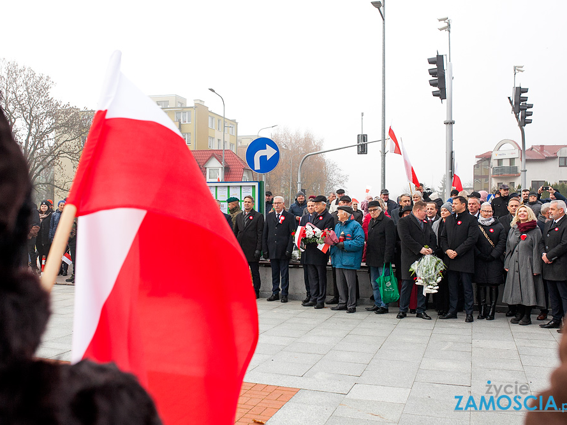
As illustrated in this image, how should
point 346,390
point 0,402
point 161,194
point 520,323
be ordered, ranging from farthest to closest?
point 520,323
point 346,390
point 161,194
point 0,402

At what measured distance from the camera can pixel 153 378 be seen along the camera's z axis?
2.25m

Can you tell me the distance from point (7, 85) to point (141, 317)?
31635 millimetres

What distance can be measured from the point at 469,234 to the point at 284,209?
4189 mm

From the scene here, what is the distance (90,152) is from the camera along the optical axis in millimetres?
2529

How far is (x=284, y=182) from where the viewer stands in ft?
236

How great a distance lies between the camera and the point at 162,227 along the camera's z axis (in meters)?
2.54

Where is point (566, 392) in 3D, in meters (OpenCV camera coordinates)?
(0.66, 0.42, 1.29)

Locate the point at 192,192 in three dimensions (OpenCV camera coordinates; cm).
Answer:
(-45, -10, 270)

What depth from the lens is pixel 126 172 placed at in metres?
2.55

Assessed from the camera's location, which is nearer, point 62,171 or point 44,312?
point 44,312

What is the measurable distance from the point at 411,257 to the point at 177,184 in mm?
8309

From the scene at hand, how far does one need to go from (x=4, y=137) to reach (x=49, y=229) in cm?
1642

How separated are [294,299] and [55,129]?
25105 millimetres

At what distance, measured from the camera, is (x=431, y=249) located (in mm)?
10342

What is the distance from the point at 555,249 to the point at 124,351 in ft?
28.8

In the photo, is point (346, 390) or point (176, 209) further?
point (346, 390)

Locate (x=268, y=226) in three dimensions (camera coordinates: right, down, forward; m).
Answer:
(-0.33, 0.32, 12.32)

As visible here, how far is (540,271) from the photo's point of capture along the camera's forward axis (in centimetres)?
953

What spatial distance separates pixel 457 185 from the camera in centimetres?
1856

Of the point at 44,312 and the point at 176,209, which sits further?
the point at 176,209

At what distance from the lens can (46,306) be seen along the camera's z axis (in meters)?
1.02

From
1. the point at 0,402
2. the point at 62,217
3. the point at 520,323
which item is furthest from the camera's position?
the point at 520,323
